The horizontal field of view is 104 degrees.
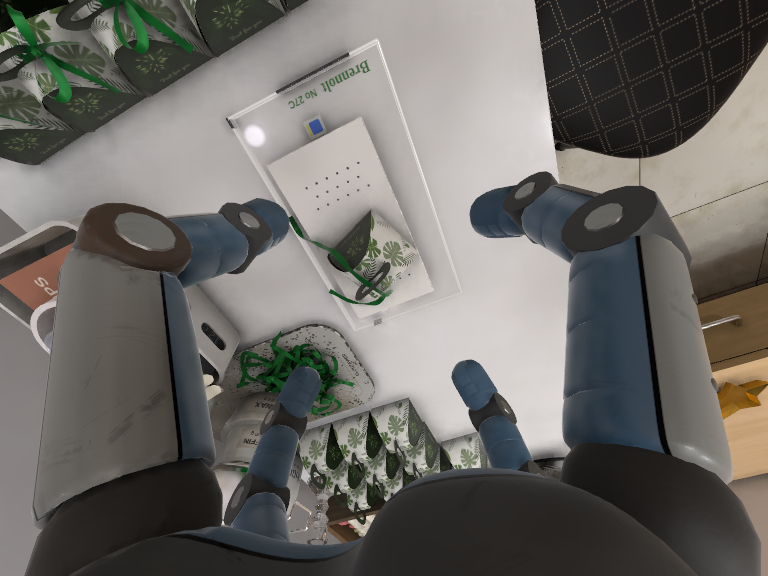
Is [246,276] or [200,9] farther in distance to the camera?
[246,276]

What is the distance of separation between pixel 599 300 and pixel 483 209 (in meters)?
0.078

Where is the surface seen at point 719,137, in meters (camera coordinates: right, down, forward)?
(1.072, -0.481, 0.962)

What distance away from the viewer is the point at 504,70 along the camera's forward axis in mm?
267

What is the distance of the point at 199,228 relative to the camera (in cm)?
9.0

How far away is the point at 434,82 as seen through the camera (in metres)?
0.270

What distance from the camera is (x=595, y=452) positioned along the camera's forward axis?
0.049 metres

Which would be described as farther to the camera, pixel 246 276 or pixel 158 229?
pixel 246 276

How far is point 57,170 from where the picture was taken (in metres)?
0.298

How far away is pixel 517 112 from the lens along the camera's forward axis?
0.930ft

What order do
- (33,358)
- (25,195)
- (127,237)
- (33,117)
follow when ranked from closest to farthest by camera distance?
(127,237)
(33,117)
(25,195)
(33,358)

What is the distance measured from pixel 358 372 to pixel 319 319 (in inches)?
4.06

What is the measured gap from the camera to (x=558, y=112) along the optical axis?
523 mm

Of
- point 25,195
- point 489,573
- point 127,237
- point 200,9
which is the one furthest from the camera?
point 25,195

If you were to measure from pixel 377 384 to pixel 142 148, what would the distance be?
0.401m

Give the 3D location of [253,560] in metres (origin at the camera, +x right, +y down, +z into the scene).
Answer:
(-0.019, 0.039, 0.043)

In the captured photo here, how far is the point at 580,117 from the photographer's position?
52.7 cm

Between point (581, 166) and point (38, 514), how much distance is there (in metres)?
1.261

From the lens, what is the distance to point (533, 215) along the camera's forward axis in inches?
4.03

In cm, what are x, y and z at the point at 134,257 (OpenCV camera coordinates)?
(-5.6, -0.7, 6.7)

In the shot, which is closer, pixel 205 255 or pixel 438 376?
pixel 205 255

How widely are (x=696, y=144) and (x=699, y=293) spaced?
2.144 ft

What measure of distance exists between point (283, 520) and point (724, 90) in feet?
2.797
